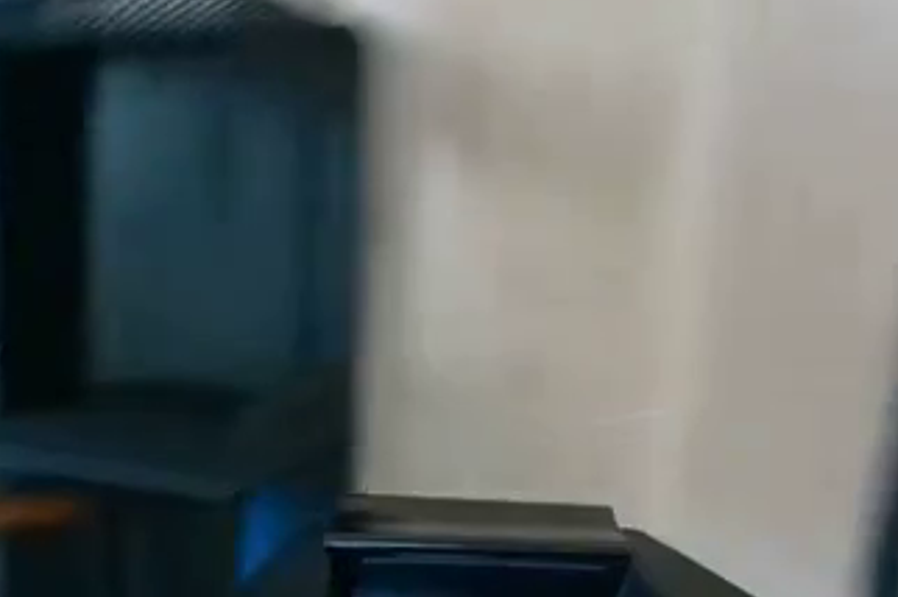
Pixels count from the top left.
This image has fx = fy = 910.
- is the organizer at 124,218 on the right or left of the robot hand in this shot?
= left
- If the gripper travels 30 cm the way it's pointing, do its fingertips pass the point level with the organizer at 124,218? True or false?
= True
